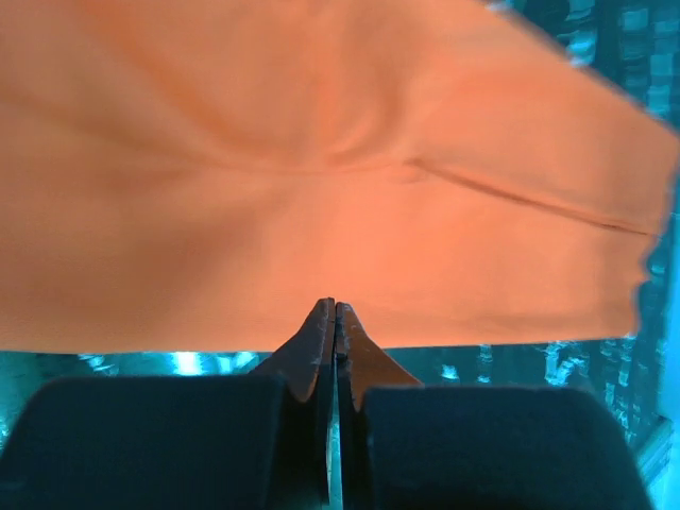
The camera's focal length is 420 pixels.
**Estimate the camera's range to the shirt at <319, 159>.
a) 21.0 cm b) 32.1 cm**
a) 21.0 cm

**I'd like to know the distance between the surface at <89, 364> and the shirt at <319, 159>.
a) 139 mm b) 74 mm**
a) 139 mm

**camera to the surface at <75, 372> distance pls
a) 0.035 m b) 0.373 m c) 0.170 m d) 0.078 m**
c) 0.170 m

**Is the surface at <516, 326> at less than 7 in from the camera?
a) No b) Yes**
a) No

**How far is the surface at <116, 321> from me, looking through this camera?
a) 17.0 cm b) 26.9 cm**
a) 17.0 cm

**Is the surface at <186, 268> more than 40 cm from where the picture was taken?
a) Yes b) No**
b) No

